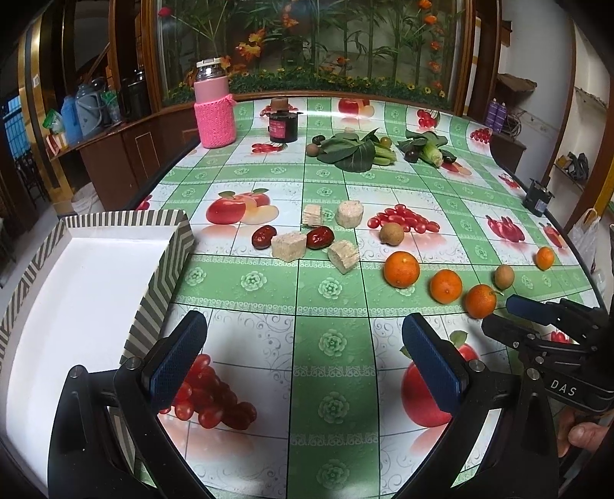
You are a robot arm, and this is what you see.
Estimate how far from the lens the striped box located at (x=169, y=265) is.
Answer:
Its depth is about 0.169 meters.
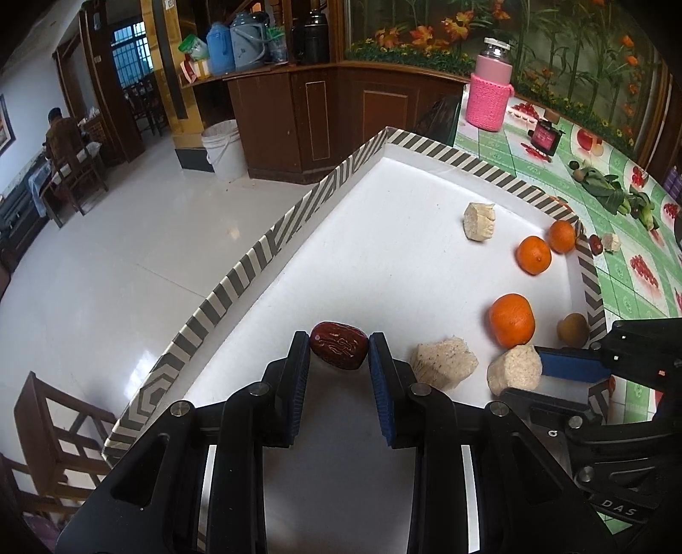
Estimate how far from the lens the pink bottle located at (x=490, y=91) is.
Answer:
Its depth is about 0.312 meters.
